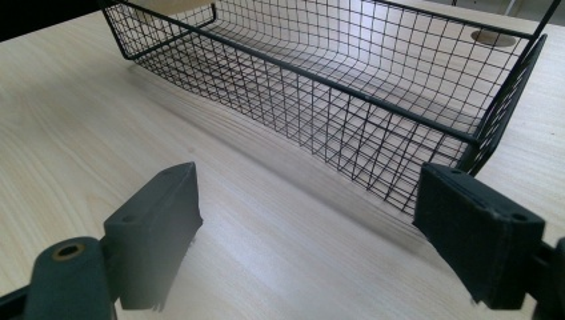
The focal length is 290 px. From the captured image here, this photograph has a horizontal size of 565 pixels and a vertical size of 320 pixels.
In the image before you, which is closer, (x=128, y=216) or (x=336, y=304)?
(x=128, y=216)

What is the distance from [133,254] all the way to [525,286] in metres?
0.086

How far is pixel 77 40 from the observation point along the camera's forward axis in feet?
1.339

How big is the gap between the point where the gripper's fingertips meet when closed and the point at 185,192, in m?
0.047

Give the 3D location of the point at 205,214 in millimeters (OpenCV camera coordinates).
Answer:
(-53, 38, 201)

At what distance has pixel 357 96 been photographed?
158 mm

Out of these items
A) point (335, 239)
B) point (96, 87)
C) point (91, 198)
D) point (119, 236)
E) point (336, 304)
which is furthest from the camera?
point (96, 87)

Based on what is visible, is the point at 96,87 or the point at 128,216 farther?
the point at 96,87

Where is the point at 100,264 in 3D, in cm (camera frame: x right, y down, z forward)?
(-3.5, 2.0, 5.5)

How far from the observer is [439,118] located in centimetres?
26.1

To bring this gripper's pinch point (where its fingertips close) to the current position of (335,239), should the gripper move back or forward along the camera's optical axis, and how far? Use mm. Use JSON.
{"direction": "forward", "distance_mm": 72}

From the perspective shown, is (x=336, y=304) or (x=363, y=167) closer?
(x=336, y=304)

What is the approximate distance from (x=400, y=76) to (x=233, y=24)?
24.7cm

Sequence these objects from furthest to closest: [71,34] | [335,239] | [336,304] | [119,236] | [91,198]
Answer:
[71,34] > [91,198] > [335,239] > [336,304] > [119,236]

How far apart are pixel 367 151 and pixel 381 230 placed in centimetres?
7.1

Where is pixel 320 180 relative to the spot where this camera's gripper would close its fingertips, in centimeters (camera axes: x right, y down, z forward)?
(2.0, 0.9, 10.5)

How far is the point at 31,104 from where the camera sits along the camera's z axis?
0.996 feet

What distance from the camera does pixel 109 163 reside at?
23.9 cm

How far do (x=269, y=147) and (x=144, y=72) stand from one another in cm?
20.0

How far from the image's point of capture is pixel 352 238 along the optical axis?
184mm

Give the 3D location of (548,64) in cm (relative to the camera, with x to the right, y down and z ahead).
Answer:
(28.8, -10.3, 31.1)

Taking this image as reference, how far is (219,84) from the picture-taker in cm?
31.2

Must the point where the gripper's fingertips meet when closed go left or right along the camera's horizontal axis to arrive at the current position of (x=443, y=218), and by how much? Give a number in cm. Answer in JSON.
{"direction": "right", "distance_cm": 3.7}

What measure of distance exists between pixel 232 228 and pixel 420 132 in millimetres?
177

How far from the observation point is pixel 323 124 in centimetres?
26.0

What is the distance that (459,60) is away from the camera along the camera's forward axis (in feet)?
1.057

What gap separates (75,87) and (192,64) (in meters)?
0.132
